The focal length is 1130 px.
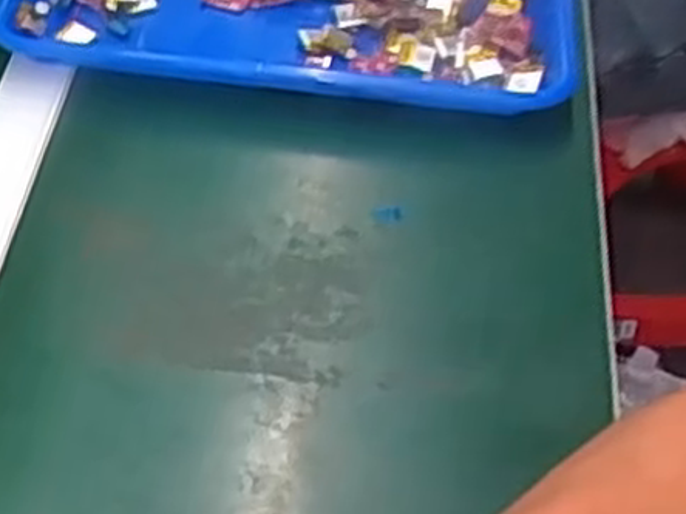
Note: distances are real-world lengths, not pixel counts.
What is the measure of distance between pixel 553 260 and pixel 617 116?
0.577m

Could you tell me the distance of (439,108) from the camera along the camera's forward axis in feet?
2.143

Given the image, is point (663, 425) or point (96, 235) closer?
point (663, 425)

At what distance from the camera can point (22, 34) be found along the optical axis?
2.053 feet

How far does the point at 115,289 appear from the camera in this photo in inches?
21.74

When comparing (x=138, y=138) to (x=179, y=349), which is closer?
(x=179, y=349)

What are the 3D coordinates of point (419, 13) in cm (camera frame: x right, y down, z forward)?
(4.3, -14.4, 68.9)

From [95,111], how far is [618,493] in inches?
14.56

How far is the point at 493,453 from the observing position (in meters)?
0.511

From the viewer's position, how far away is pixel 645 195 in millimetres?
1497

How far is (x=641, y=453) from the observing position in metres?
0.449

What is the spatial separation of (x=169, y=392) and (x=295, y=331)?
0.069m

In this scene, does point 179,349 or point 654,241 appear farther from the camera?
point 654,241

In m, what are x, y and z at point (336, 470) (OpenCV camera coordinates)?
(-0.004, 0.092, 0.496)

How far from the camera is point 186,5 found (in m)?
0.694

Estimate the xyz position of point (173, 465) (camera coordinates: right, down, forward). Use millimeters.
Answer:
(-74, 92, 491)

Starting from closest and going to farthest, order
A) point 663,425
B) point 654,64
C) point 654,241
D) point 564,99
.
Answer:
point 663,425
point 564,99
point 654,64
point 654,241

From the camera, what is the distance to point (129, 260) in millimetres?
566

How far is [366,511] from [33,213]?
22.9 centimetres

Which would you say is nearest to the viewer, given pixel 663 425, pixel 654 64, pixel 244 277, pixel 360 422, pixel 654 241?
pixel 663 425

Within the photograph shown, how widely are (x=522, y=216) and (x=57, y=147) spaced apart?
0.249 m

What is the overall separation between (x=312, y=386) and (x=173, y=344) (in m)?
0.069

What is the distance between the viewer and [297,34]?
0.676 m
